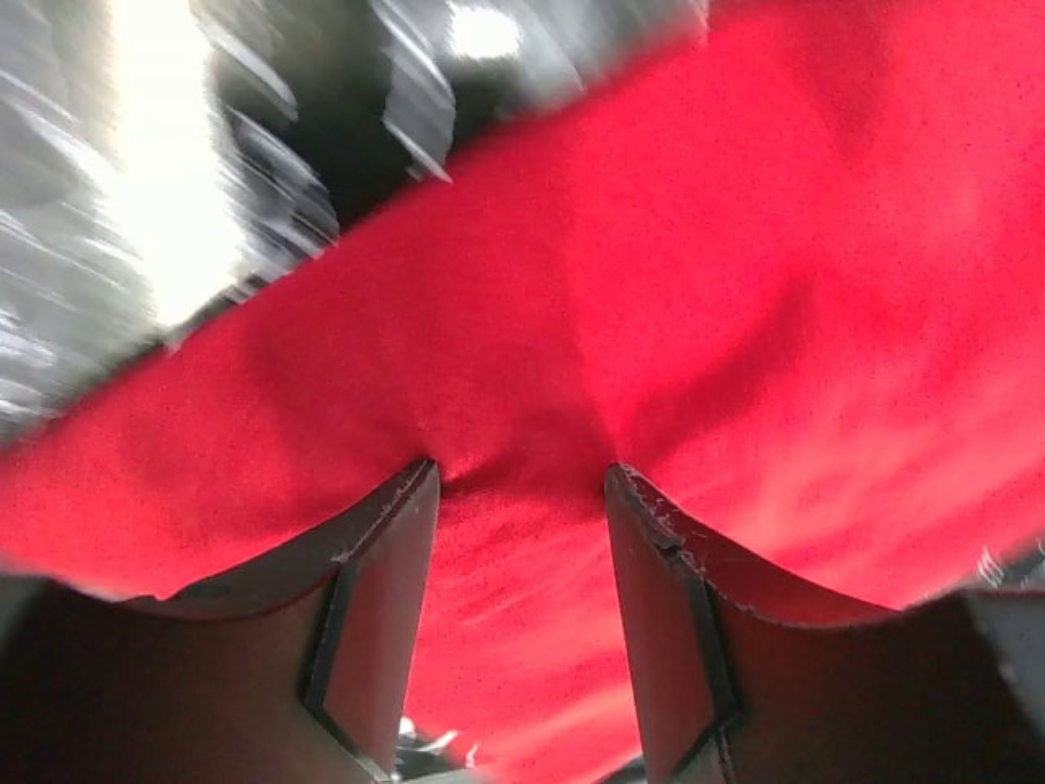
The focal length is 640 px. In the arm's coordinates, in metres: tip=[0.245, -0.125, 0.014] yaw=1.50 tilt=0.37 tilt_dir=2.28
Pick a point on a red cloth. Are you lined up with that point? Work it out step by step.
Red cloth: pixel (748, 278)
Spot straight below the gripper: (516, 478)
Gap right in the image: about 0.050 m
Gap up in the image: about 0.046 m
Image right, in the arm's axes = (cos(yaw), sin(yaw)) = (cos(1.50), sin(1.50)) = (0.071, 0.997)
Image up, in the arm's axes = (-sin(yaw), cos(yaw)) = (-0.997, 0.071)
Move = gap right * image right + gap up * image up = 0.050 * (0.071, 0.997) + 0.046 * (-0.997, 0.071) = (-0.042, 0.053) m
Goal = tip + move = (0.245, -0.125) + (-0.042, 0.053) = (0.203, -0.072) m
Length of the move = sqrt((-0.042)^2 + 0.053^2) = 0.068 m
Lined up (within 0.02 m)? 0.068 >= 0.02, so no
